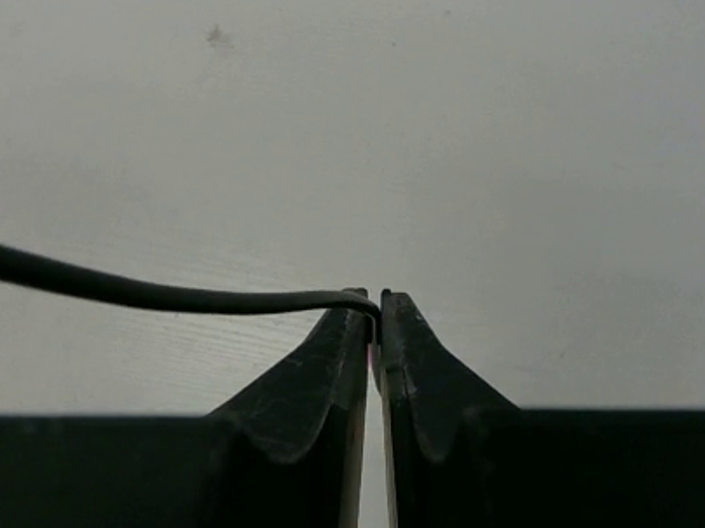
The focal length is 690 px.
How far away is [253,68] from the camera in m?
0.408

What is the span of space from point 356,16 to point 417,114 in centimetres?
7.7

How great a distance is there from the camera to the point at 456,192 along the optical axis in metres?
0.376

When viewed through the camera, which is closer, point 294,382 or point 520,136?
point 294,382

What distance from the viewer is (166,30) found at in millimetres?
421

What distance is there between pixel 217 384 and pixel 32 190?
0.526 ft

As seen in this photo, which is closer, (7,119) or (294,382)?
(294,382)

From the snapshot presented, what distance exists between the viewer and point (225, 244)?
14.94 inches

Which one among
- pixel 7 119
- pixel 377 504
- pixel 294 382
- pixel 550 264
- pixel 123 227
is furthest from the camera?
pixel 7 119

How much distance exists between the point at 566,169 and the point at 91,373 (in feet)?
0.907

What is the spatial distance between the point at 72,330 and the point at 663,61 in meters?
0.364

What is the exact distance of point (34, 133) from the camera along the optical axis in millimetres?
409

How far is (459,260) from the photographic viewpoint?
0.366 m

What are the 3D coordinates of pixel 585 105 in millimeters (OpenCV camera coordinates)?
(133, -91, 382)

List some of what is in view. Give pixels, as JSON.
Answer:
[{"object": "cable", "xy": [82, 284]}]

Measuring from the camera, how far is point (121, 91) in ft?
1.350

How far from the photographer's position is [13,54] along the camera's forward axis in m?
0.426

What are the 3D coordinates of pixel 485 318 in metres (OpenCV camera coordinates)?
(0.069, 0.027, 0.356)
